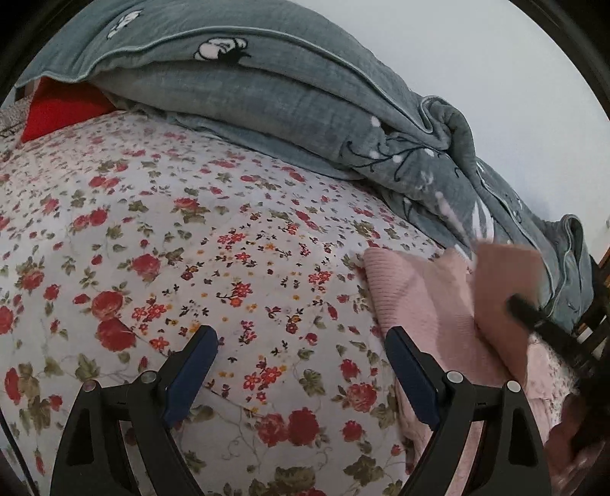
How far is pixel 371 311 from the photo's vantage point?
6.94 inches

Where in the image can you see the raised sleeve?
(503, 290)

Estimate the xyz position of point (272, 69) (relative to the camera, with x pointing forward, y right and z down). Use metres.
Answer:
(0.222, -0.036, -0.251)

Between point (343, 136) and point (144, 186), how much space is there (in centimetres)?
25.7

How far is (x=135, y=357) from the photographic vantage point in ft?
0.284

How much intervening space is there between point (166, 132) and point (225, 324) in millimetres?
337

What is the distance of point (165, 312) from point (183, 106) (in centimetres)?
34.0

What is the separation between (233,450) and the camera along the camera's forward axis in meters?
0.077

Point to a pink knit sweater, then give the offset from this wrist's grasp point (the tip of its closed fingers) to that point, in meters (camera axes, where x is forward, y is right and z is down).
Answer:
[419,301], offset (0.058, 0.107, -0.002)

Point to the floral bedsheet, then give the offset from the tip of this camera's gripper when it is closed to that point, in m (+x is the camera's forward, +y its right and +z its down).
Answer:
[191, 248], offset (0.019, -0.076, -0.046)

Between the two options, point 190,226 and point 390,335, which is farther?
point 190,226

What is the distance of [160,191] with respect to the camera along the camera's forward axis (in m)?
0.181

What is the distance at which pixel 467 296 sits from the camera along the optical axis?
25.3 centimetres

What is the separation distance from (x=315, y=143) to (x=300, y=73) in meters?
0.107

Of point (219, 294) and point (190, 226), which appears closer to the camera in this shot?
point (219, 294)

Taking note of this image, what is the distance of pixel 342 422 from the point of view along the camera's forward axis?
0.102 m

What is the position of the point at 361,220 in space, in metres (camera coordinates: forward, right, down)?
(0.302, 0.081, -0.060)

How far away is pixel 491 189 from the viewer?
13.65 inches

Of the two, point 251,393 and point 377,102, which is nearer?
point 251,393

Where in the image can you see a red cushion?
(57, 111)

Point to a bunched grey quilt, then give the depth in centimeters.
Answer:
(286, 95), 25.2 centimeters

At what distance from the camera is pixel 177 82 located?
229 millimetres
